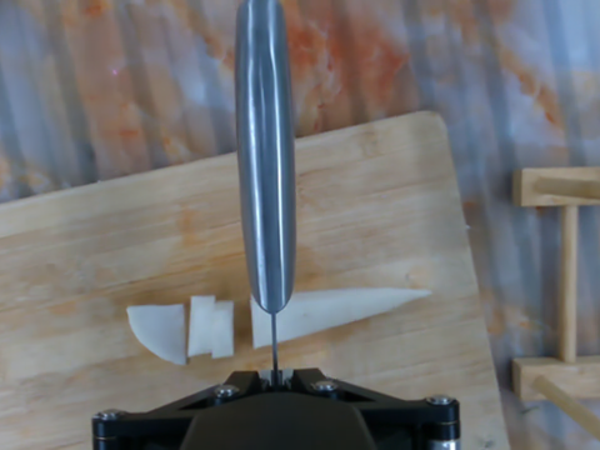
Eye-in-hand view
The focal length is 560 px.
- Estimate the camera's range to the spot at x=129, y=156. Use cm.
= 32.9
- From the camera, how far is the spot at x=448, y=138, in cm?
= 32.2
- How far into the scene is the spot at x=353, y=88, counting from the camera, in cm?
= 33.2
